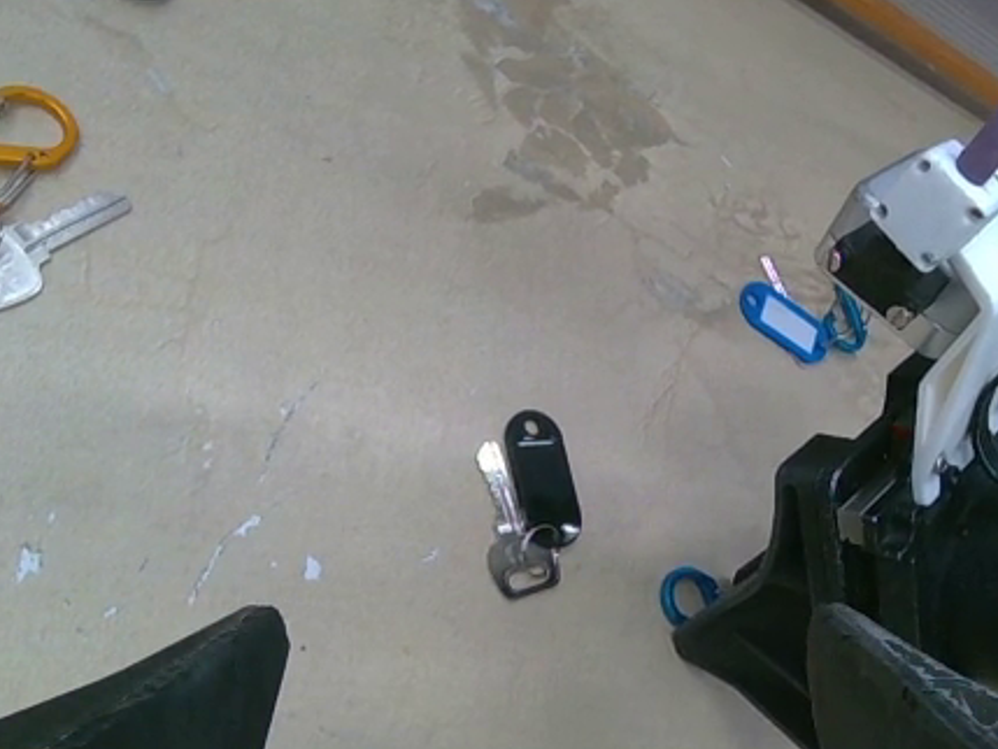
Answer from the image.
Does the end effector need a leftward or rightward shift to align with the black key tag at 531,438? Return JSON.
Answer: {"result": "left"}
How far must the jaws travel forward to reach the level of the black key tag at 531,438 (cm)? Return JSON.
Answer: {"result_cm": 13.8}
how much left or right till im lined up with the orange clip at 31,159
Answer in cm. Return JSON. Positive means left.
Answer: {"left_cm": 14.5}
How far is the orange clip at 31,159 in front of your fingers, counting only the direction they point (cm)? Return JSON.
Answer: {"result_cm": 14.9}
